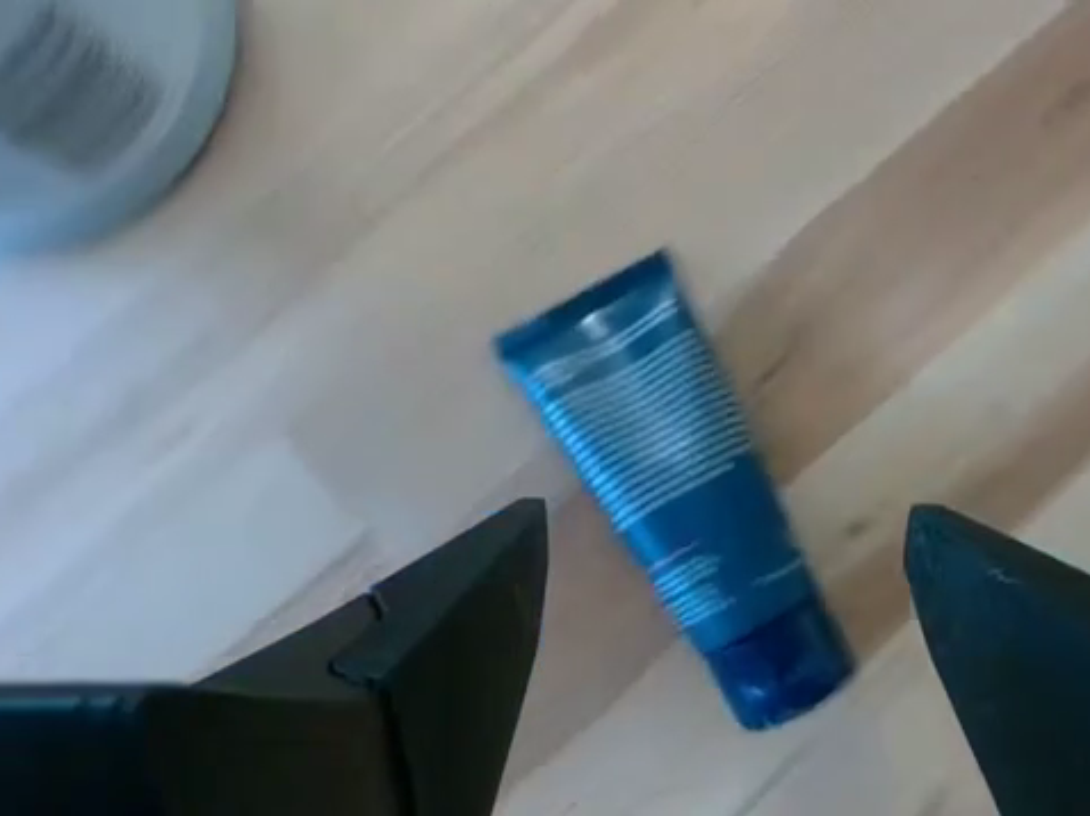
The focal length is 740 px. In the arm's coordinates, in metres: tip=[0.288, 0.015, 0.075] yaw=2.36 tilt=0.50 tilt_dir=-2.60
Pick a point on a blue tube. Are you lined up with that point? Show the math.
Blue tube: pixel (673, 482)
Where the gripper would land: (684, 537)
Offset right in the picture ≈ -0.002 m
Offset up in the picture ≈ 0.011 m
Picture right, in the arm's axes = (cos(yaw), sin(yaw)) = (cos(2.36), sin(2.36)) = (-0.710, 0.704)
Picture up, in the arm's axes = (-sin(yaw), cos(yaw)) = (-0.704, -0.710)
Move = offset right * picture right + offset up * picture up = -0.002 * (-0.710, 0.704) + 0.011 * (-0.704, -0.710) = (-0.006, -0.009) m
New position = tip + move = (0.288, 0.015) + (-0.006, -0.009) = (0.282, 0.006) m
Distance to move = sqrt((-0.006)^2 + (-0.009)^2) = 0.011 m
Lined up (within 0.02 m)? 0.011 < 0.02, so yes
